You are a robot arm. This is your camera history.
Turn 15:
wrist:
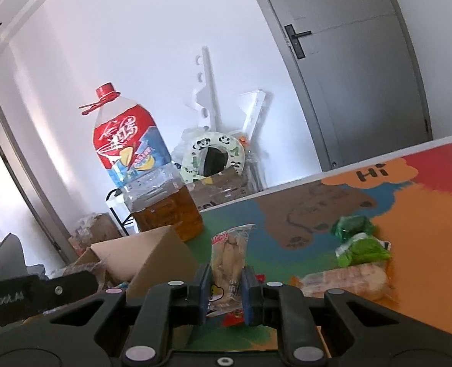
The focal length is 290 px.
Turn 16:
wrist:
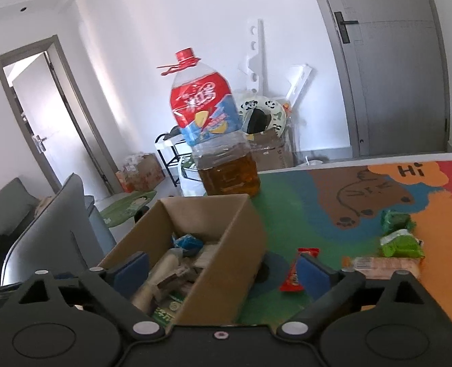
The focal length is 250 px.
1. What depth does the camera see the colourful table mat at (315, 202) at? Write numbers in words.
Forty-one centimetres.
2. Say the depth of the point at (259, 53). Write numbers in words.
One hundred sixty-one centimetres.
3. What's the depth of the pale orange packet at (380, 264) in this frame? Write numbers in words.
Twenty-three centimetres.
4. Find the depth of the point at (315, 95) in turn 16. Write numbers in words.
One hundred seventy centimetres.
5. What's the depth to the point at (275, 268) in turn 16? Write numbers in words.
Thirty-two centimetres.
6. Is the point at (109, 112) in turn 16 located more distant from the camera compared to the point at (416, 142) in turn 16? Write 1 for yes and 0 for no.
1
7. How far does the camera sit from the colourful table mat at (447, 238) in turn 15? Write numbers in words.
Twenty-four centimetres.
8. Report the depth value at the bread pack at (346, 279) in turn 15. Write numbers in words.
Twenty-three centimetres.
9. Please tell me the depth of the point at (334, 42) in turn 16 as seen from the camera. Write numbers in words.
One hundred forty-three centimetres.
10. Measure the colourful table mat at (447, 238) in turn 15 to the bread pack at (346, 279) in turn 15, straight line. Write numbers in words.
Thirteen centimetres.
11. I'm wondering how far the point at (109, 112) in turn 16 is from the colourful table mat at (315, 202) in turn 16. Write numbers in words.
Two hundred sixty-nine centimetres.
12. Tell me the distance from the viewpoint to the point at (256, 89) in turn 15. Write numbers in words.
One hundred seventy-nine centimetres.
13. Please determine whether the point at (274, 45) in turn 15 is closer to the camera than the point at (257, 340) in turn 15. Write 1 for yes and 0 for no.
0
